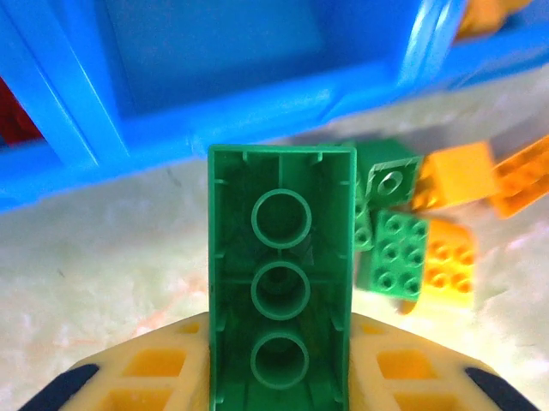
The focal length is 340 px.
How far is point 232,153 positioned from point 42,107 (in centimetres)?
8.3

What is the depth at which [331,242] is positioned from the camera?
0.082 metres

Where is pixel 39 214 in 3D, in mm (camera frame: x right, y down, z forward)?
(-130, 5, 184)

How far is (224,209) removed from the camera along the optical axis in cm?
8.3

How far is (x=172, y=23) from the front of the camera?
0.673 feet

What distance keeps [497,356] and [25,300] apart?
0.926 feet

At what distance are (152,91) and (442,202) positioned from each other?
0.179 metres

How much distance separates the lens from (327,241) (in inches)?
3.30

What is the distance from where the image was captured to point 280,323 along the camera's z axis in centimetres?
7.8

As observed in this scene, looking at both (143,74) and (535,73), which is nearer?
(143,74)

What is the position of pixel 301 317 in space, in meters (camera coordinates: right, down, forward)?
(0.007, 0.028, 0.084)

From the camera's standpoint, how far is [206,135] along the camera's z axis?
5.98 inches

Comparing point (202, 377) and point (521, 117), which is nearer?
point (202, 377)

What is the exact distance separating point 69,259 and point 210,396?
0.493 ft

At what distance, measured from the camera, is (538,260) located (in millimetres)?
227

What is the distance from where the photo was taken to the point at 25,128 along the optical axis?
0.541 feet

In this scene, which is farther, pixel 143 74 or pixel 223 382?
pixel 143 74

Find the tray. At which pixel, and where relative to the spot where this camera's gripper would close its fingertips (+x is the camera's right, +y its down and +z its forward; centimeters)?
(257, 128), offset (-0.9, -6.8, 7.2)

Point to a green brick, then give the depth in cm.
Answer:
(281, 291), 8.5 cm
